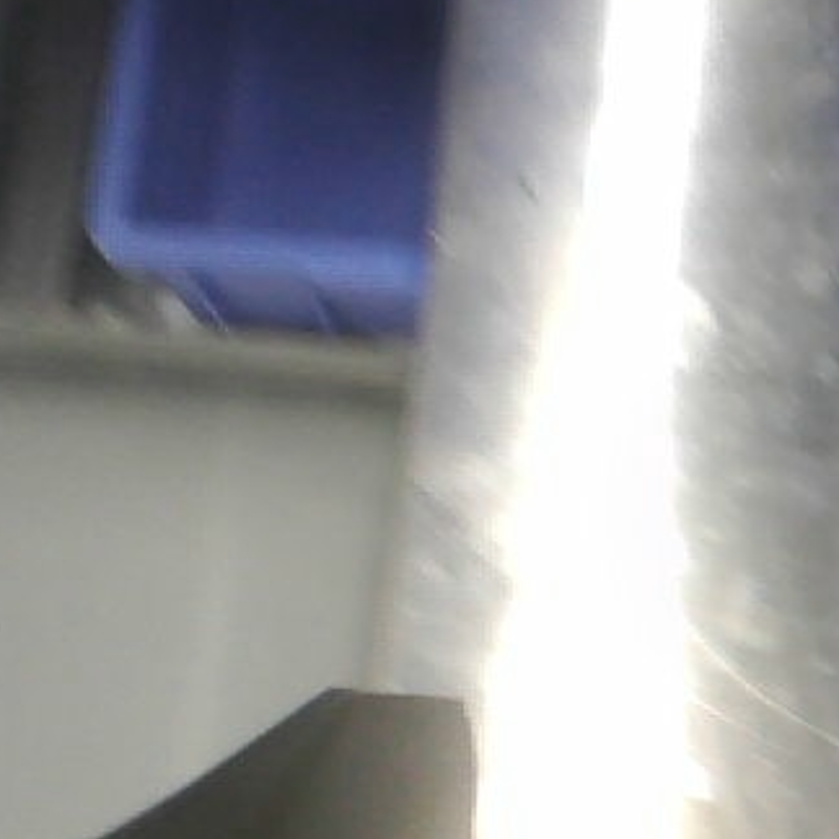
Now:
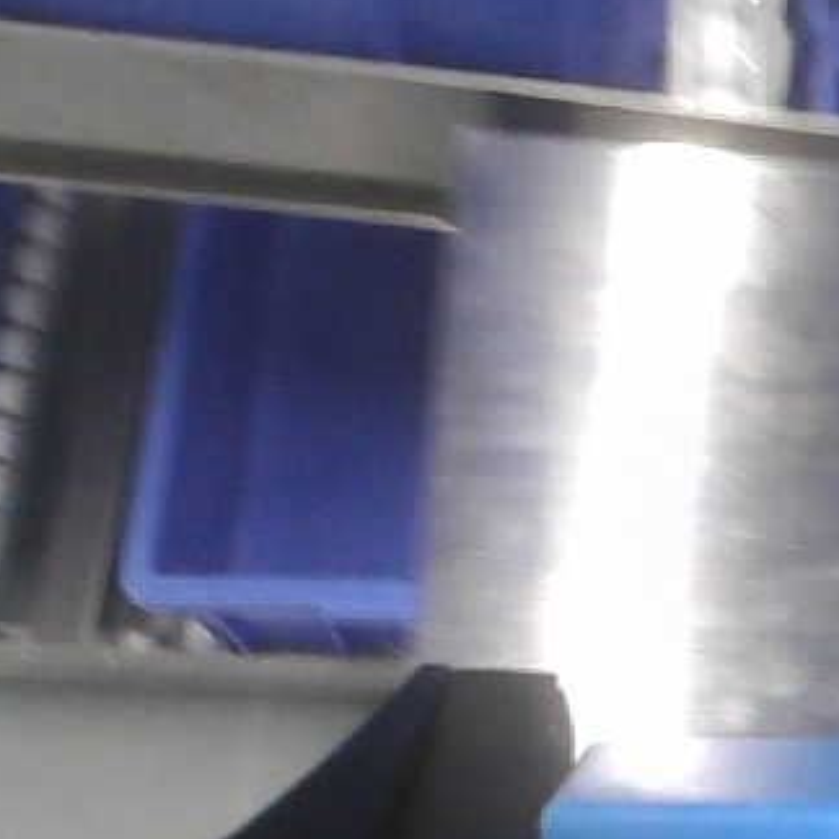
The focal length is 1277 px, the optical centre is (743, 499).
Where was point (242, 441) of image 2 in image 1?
[214, 108]
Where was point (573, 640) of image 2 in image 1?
[631, 183]
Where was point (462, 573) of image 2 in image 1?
[501, 97]
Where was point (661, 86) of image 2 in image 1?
out of view
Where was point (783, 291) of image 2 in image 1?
out of view
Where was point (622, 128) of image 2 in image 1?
out of view
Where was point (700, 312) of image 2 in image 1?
out of view
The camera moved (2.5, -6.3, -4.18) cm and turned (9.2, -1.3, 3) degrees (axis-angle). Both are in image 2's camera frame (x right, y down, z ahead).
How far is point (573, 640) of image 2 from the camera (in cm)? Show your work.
Same point in image 1: (631, 183)
Lens distortion: small
Without the rotation = (631, 183) rotated by (-9.2, 1.3, -3) degrees = (652, 400)
Disparity in y = 400 - 640 = -240 px
Pixels from centre = 400 - 499 = -99 px
Depth = (focal length * move down - pixels from centre * move ahead) / disparity = (1277 * (-6.3) - (-99) * (-4.18)) / (-240) = (-8045.1 - 413.82) / (-240) = -8458.92 / (-240) = 35.2 cm
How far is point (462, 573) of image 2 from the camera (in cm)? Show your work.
Same point in image 1: (501, 97)
Lens distortion: small
Without the rotation = (501, 97) rotated by (-9.2, 1.3, -3) degrees = (524, 326)
Disparity in y = 326 - 573 = -247 px
Pixels from centre = 326 - 499 = -173 px
Depth = (focal length * move down - pixels from centre * move ahead) / disparity = (1277 * (-6.3) - (-173) * (-4.18)) / (-247) = (-8045.1 - 723.14) / (-247) = -8768.24 / (-247) = 35.5 cm
